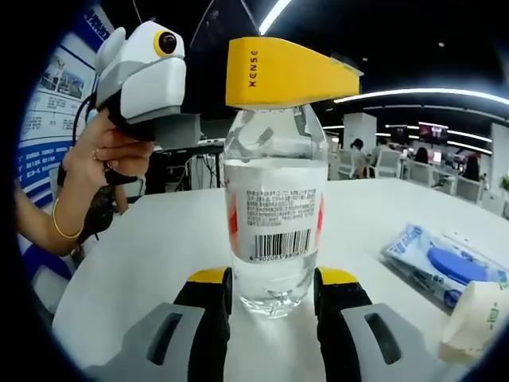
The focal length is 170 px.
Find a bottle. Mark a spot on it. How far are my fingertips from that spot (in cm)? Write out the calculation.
Where the fingertips would meet: at (284, 263), depth: about 12.8 cm
Bottle: at (276, 147), depth: about 6.6 cm
Ahead = object depth - fingertip depth = 6.6 - 12.8 = -6.2 cm
Right of the fingertips: about -0.9 cm
Down from the fingertips: about -7.4 cm
Total distance = sqrt(ahead^2 + right^2 + down^2) = sqrt((-6.2)^2 + (-0.9)^2 + (-7.4)^2) = 9.7 cm
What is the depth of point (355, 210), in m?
0.355
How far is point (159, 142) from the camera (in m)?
0.075
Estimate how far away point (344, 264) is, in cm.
17.6
